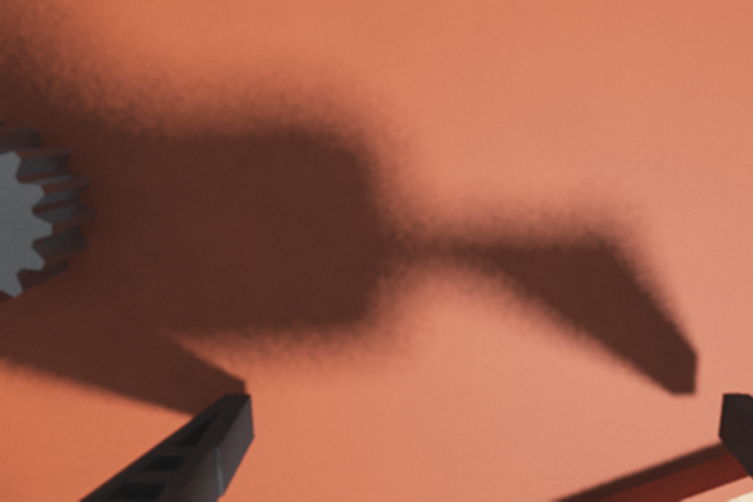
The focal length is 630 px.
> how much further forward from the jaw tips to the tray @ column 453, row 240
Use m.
0.008
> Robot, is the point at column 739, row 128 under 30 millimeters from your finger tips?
nope
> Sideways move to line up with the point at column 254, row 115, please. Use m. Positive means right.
-0.046
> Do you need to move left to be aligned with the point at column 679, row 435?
nope
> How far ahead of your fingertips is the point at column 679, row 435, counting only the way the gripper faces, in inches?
0.4
